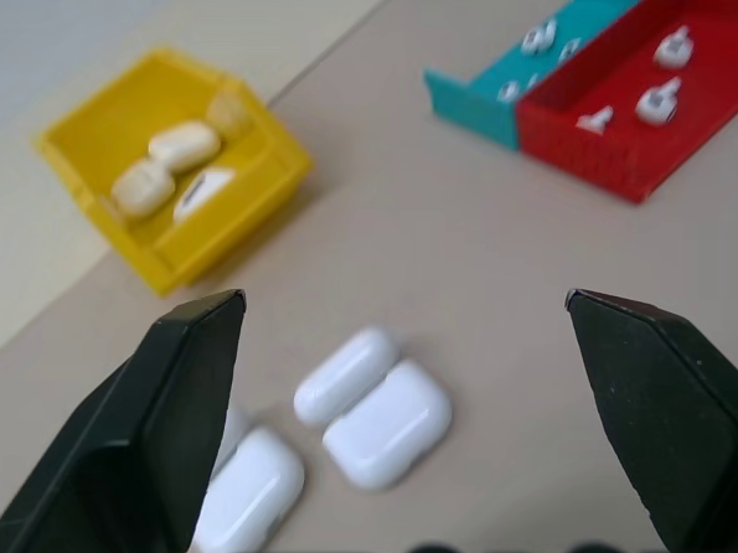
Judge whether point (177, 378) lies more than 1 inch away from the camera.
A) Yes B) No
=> A) Yes
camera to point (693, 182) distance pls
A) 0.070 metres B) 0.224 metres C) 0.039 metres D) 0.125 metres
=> B) 0.224 metres
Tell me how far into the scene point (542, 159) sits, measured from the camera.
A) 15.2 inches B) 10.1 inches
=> B) 10.1 inches
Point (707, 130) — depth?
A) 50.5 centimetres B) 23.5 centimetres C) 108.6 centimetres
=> B) 23.5 centimetres
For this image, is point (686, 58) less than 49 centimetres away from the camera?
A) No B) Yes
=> B) Yes
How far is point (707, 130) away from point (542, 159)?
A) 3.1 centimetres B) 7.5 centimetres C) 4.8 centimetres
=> B) 7.5 centimetres
